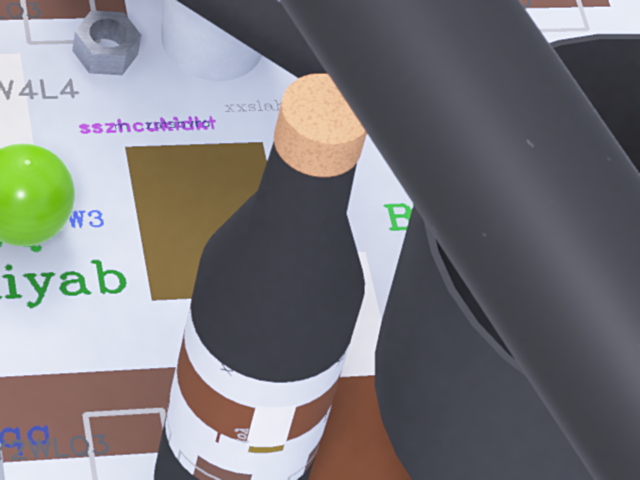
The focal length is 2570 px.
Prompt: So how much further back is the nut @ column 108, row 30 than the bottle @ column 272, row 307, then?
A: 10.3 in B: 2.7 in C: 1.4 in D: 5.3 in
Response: A

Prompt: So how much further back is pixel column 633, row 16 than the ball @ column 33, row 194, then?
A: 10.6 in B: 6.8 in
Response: B

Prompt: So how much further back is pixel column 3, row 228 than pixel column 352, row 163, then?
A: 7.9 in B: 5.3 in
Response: A

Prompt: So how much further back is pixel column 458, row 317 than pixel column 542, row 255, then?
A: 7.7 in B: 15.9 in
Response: B

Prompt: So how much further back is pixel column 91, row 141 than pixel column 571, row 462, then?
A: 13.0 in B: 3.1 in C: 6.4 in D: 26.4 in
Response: C

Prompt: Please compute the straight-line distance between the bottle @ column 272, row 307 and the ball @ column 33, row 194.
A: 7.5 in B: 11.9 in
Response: A

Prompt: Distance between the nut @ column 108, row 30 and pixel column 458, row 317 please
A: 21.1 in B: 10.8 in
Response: B

